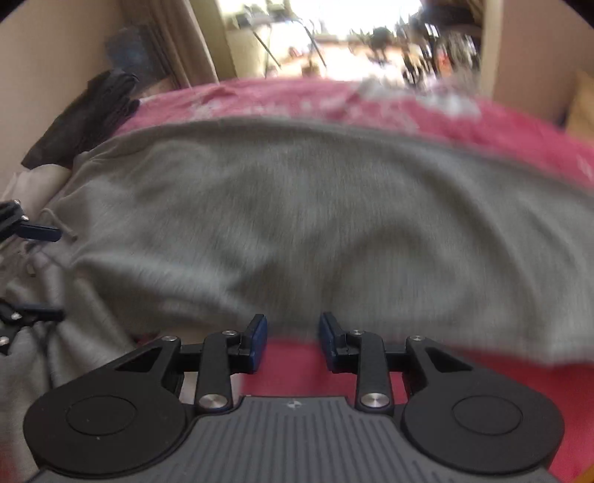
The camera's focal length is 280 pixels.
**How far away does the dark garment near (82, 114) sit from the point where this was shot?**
Roughly 35.3 centimetres

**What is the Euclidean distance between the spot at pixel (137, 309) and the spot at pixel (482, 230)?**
Roughly 25.7 centimetres

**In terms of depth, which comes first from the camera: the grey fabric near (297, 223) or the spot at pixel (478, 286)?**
The spot at pixel (478, 286)

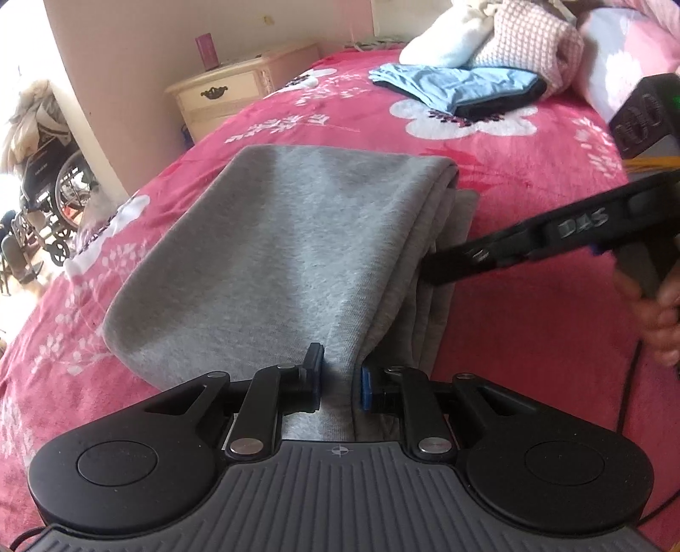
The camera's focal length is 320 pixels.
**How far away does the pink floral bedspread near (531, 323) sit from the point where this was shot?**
Roughly 18.8 centimetres

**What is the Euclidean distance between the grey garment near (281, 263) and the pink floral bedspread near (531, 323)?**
Roughly 17.4 centimetres

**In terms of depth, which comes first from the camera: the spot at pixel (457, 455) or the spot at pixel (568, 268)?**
The spot at pixel (457, 455)

